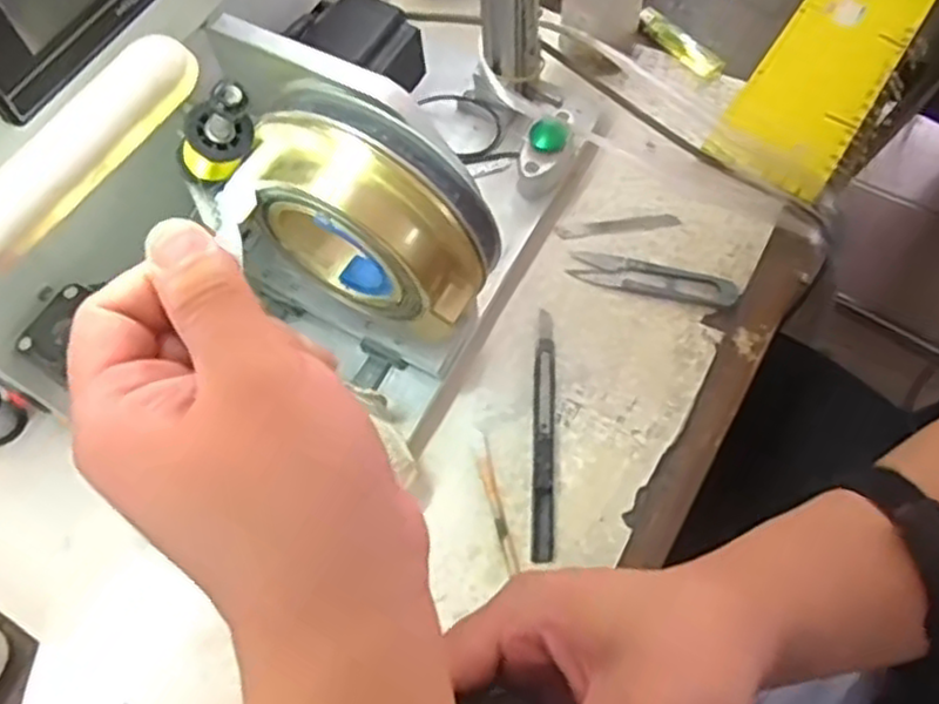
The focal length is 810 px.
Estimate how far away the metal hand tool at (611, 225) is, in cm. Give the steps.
Edges: (556, 233), (679, 219)
Physical size across the view ~ 8.1 cm
Apparent size = sqrt((679 - 556)**2 + (233 - 219)**2) = 124 px
Distance = focal length * physical size / apparent size = 810 * 8.1 / 124 = 52.9 cm
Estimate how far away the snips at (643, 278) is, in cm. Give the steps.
Edges: (571, 268), (736, 300)
Physical size across the view ~ 10.5 cm
Apparent size = sqrt((736 - 571)**2 + (300 - 268)**2) = 168 px
Distance = focal length * physical size / apparent size = 810 * 10.5 / 168 = 50.6 cm
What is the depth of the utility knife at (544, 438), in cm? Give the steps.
Edges: (548, 313), (543, 565)
Physical size across the view ~ 14.3 cm
Apparent size = sqrt((548 - 543)**2 + (565 - 313)**2) = 252 px
Distance = focal length * physical size / apparent size = 810 * 14.3 / 252 = 46.0 cm
